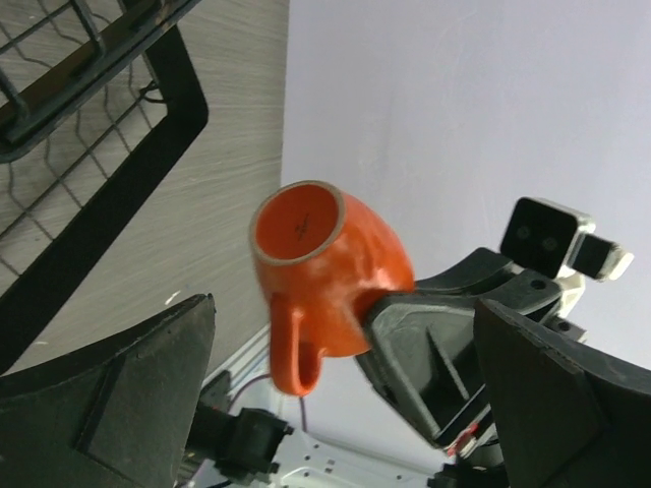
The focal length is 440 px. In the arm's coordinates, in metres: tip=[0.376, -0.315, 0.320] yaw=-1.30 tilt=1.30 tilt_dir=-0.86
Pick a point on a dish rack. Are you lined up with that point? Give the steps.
Dish rack: at (63, 112)
Spot straight below the gripper: (321, 295)
Error right in the picture ≈ -0.052 m
Error up in the picture ≈ 0.067 m
Picture right, in the arm's axes = (cos(yaw), sin(yaw)) = (cos(-1.30), sin(-1.30)) = (0.267, -0.964)
Picture up, in the arm's axes = (-sin(yaw), cos(yaw)) = (0.964, 0.267)
Move = error right · picture right + error up · picture up = -0.052 · (0.267, -0.964) + 0.067 · (0.964, 0.267) = (0.051, 0.068) m
Goal = tip + move = (0.376, -0.315) + (0.051, 0.068) = (0.427, -0.247) m
Length of the move = √(0.051² + 0.068²) = 0.085 m
Lined up (within 0.02 m)? 0.085 ≥ 0.02, so no
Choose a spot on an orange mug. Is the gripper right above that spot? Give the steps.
Orange mug: at (327, 249)
Spot straight below the gripper: (321, 295)
Error right in the picture ≈ 0.004 m
Error up in the picture ≈ 0.017 m
Picture right, in the arm's axes = (cos(yaw), sin(yaw)) = (cos(-1.30), sin(-1.30)) = (0.267, -0.964)
Picture up, in the arm's axes = (-sin(yaw), cos(yaw)) = (0.964, 0.267)
Move = error right · picture right + error up · picture up = 0.004 · (0.267, -0.964) + 0.017 · (0.964, 0.267) = (0.017, 0.001) m
Goal = tip + move = (0.376, -0.315) + (0.017, 0.001) = (0.393, -0.314) m
Length of the move = √(0.017² + 0.001²) = 0.017 m
Lined up (within 0.02 m)? 0.017 < 0.02, so yes
